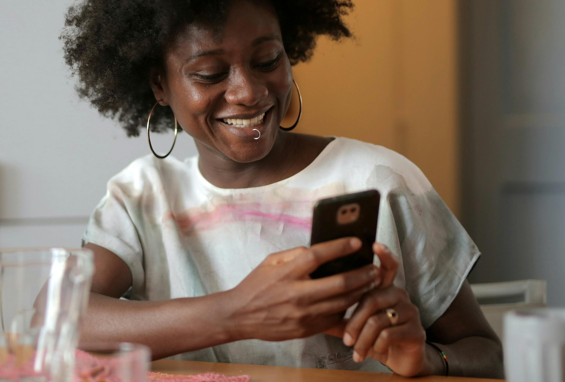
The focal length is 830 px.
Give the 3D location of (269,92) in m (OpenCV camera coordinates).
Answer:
(-0.02, -0.16, 1.32)

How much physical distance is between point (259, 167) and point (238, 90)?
0.17 metres

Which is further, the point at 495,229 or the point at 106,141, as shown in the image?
the point at 495,229

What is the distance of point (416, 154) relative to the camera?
3017 mm

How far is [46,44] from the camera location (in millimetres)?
2209

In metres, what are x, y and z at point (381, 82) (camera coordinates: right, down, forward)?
(0.36, -0.39, 2.99)

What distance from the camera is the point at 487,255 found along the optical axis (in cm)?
294

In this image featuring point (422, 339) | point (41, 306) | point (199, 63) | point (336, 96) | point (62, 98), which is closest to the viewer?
point (41, 306)

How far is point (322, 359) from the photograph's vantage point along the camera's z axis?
1283 millimetres

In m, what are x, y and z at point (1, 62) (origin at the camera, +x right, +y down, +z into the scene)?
(-0.75, -0.34, 2.18)

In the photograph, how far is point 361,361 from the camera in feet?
3.95

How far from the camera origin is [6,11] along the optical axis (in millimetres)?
2176

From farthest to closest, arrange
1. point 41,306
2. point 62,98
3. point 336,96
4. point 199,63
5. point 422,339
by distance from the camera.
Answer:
point 336,96
point 62,98
point 199,63
point 422,339
point 41,306

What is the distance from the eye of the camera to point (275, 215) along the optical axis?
1.37 meters

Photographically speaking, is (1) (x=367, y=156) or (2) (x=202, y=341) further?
(1) (x=367, y=156)

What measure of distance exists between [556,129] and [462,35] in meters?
0.51

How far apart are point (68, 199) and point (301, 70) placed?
38.4 inches

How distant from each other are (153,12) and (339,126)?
1.62 metres

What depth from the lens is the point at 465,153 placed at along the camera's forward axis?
2986mm

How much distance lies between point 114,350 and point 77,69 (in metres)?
0.87

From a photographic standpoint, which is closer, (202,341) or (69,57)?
(202,341)

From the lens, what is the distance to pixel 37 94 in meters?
2.21

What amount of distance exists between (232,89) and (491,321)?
2.15 ft
